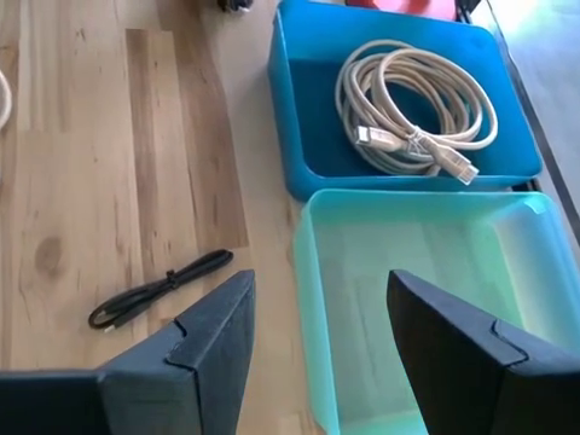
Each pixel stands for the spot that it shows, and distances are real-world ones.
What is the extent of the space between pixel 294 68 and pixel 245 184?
15.0 centimetres

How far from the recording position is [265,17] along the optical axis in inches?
17.09

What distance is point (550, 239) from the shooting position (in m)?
0.371

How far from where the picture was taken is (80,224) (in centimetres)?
30.4

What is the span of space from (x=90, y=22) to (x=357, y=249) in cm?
33.2

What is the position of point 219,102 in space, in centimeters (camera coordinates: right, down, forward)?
(-6.8, -11.2, 37.9)

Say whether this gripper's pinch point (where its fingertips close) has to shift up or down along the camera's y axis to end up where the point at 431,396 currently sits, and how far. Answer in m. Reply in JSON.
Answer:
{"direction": "down", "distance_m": 0.018}

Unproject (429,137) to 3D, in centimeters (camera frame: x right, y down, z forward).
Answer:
(12.6, -7.2, 35.1)

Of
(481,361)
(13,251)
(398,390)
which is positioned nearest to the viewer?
(481,361)

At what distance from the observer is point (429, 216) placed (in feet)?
1.249

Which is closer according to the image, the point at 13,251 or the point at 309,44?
the point at 13,251

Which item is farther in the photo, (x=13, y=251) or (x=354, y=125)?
(x=354, y=125)

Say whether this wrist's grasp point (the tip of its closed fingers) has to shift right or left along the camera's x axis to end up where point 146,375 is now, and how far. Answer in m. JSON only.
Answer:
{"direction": "left", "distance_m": 0.026}

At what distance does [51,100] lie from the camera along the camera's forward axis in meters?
0.331

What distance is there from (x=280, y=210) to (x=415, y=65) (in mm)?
213

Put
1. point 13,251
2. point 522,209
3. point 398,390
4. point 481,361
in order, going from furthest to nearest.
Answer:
point 522,209 > point 398,390 > point 13,251 > point 481,361

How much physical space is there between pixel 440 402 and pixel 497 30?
2.499m

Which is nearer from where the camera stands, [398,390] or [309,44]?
[398,390]

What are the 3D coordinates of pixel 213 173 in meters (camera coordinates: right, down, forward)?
(-0.069, -0.040, 0.351)

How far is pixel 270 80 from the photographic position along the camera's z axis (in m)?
0.398

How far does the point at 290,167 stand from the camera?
1.120 ft

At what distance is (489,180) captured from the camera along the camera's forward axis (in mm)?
360

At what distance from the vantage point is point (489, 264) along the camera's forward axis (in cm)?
40.4

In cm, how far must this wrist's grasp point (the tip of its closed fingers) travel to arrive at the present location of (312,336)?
19.8

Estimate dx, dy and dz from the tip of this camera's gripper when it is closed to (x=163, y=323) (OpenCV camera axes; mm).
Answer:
(-107, 62, 188)

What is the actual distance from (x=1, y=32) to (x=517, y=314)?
1.810 feet

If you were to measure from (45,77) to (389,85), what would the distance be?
35.3 centimetres
